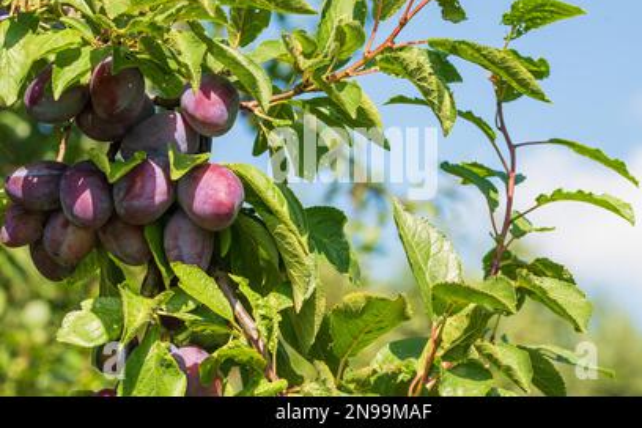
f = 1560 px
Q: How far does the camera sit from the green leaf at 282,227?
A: About 88.6 cm.
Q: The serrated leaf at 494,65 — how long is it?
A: About 7.4 cm.
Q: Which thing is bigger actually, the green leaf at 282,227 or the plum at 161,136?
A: The green leaf.
